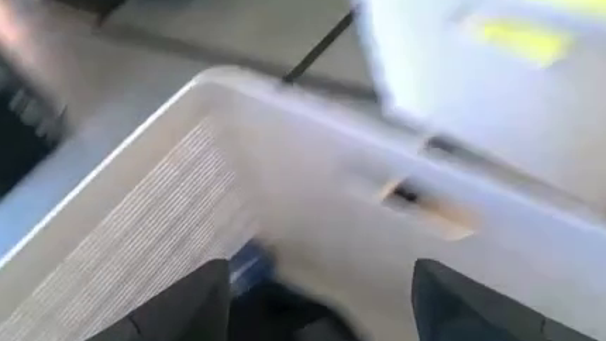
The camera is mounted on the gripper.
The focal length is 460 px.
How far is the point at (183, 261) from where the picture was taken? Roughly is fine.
34 centimetres
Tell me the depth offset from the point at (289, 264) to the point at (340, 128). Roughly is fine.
-17 centimetres
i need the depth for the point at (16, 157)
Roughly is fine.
232 centimetres
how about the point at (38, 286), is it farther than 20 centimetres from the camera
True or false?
true
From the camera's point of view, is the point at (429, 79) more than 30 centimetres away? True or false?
true
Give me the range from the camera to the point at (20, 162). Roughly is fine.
234 centimetres
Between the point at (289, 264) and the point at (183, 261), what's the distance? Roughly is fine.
12 centimetres
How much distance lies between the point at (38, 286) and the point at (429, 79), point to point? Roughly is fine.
37 centimetres
